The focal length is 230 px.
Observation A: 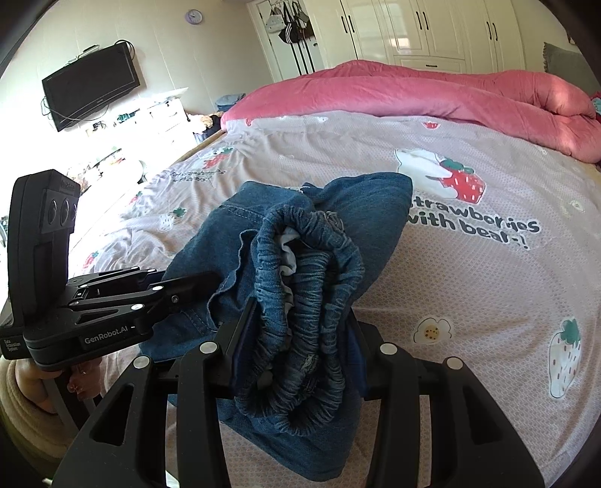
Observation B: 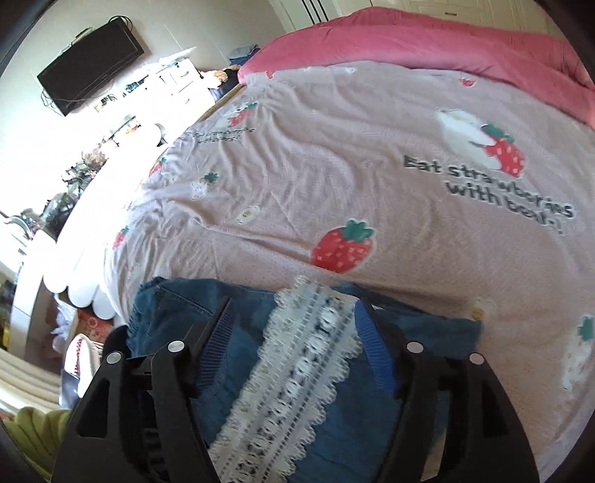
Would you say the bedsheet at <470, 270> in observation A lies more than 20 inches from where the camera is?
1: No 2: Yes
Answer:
1
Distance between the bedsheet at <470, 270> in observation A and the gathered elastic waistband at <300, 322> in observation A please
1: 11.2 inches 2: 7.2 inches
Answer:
2
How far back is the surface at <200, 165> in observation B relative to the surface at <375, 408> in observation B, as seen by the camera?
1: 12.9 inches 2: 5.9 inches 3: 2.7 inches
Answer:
1
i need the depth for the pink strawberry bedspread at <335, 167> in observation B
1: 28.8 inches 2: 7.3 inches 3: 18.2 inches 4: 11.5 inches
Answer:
4
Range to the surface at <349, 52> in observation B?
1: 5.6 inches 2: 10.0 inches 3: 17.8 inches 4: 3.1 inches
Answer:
3
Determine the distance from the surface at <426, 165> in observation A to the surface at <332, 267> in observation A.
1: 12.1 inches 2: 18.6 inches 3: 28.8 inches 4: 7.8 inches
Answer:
1
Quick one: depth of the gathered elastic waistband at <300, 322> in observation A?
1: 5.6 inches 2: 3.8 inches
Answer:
2
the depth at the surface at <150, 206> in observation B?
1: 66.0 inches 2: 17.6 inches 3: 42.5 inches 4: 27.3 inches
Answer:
2
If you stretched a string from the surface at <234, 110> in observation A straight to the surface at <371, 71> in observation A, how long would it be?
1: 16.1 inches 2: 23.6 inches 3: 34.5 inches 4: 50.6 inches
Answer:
3
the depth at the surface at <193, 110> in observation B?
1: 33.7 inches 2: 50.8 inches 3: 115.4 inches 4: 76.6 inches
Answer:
2
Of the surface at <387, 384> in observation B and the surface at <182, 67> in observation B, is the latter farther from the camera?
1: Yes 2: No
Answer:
1
